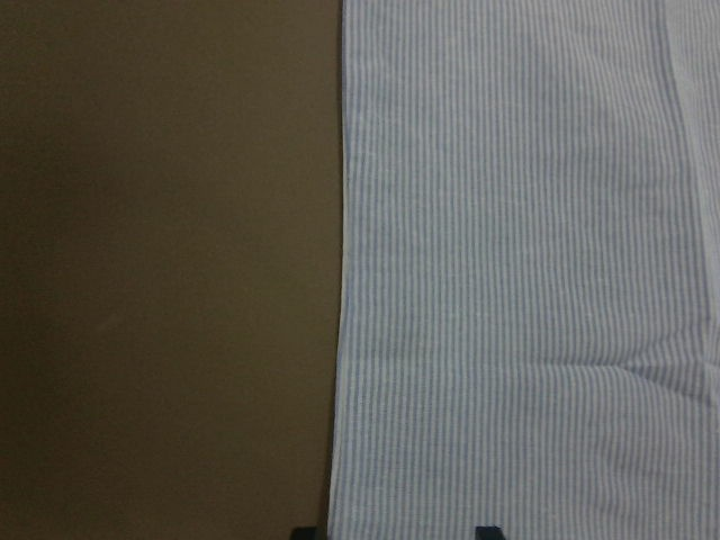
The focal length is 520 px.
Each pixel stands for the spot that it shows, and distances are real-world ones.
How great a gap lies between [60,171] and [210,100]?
0.053 metres

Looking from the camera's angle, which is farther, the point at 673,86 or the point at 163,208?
the point at 673,86

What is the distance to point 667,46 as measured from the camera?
208mm

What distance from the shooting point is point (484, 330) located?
0.578 feet

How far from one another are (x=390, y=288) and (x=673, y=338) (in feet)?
0.338

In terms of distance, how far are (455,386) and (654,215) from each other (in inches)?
3.92

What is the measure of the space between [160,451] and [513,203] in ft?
0.465

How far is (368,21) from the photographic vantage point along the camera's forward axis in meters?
0.192

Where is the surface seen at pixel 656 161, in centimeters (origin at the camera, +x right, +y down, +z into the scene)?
(11.1, -4.2, 19.6)

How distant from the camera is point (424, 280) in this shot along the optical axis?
0.176 m

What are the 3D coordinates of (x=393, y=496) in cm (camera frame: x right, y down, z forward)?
(1.0, 6.9, 16.2)

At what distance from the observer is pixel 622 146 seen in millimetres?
195

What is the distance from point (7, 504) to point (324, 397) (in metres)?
0.094

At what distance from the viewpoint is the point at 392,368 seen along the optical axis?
17.0 centimetres

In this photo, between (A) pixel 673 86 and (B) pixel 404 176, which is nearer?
(B) pixel 404 176

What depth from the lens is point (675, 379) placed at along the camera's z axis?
18.2 cm

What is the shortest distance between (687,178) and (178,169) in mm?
184

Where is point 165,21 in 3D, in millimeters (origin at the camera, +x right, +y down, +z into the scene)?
(-67, -87, 181)

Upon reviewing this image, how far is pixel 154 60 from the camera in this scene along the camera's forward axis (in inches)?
6.99

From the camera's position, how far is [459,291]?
6.98 inches

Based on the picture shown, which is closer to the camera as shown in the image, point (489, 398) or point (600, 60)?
point (489, 398)
